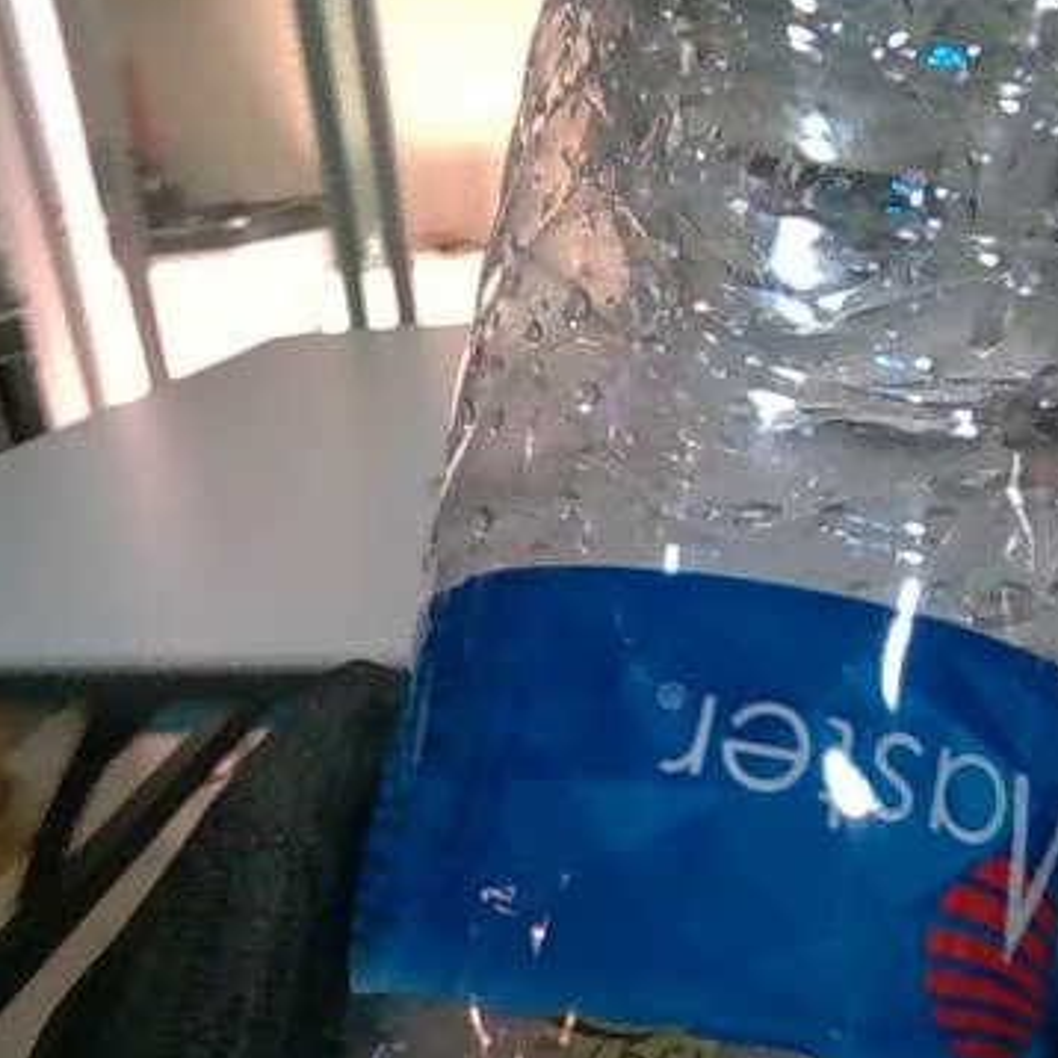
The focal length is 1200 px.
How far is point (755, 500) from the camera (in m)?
0.073
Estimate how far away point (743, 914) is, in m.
0.063
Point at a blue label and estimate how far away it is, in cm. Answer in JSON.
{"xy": [698, 802], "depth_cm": 6.4}
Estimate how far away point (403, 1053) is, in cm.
6.9
